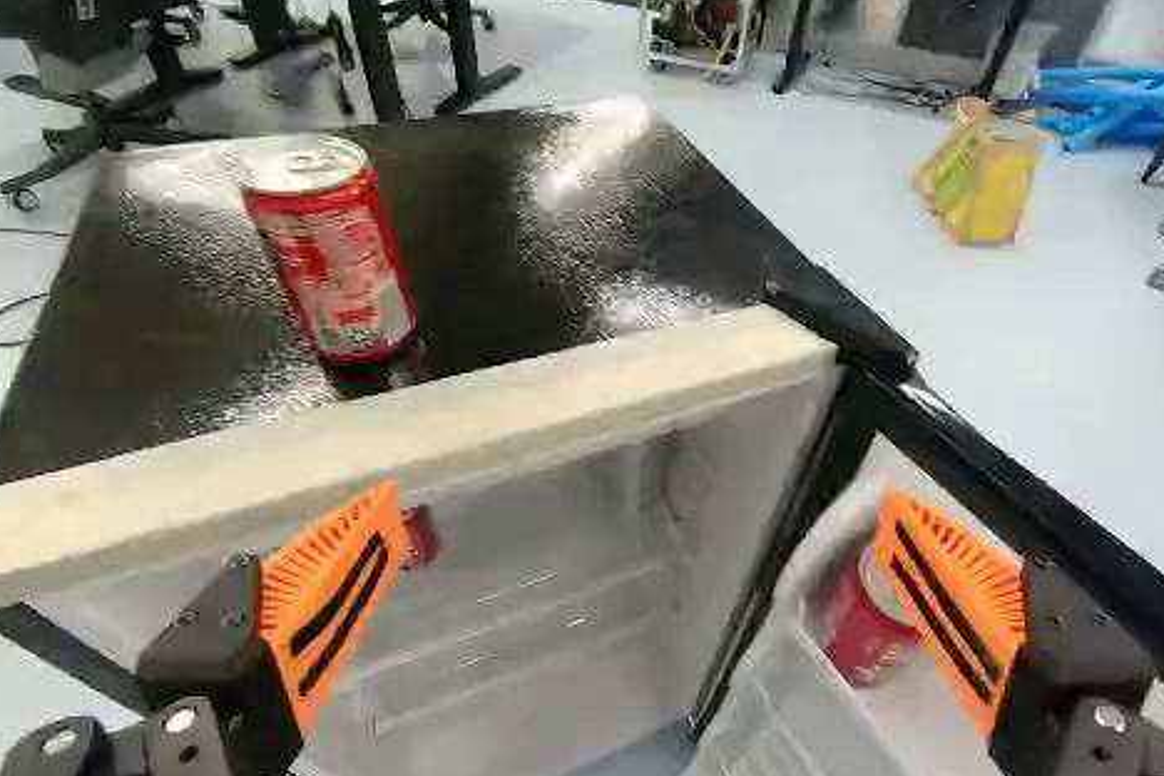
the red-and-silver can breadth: 5.4 centimeters
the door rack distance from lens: 45.4 centimeters
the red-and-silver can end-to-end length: 11.4 centimeters
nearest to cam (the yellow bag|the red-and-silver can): the red-and-silver can
